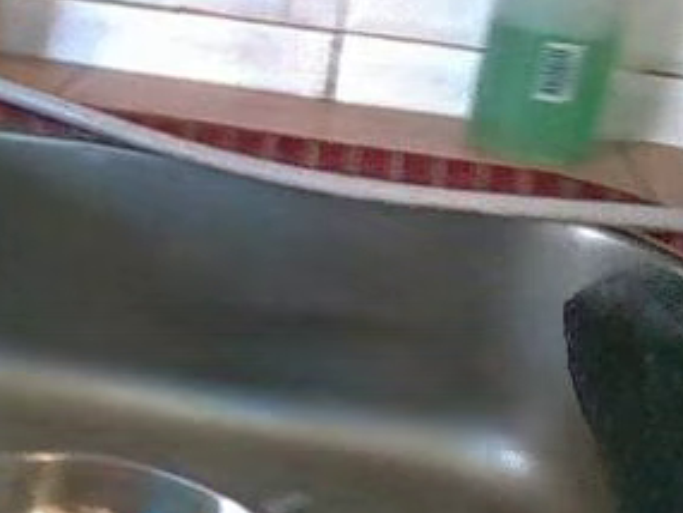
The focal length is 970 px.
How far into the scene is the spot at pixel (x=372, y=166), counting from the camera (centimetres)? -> 45.3 cm
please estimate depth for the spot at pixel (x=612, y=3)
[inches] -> 17.7 in
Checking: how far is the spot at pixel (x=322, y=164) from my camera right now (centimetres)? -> 45.1 cm
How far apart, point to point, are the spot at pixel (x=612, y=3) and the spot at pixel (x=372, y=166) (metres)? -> 0.127 m
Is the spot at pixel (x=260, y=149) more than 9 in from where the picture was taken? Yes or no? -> yes
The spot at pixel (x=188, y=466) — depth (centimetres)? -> 45.1 cm
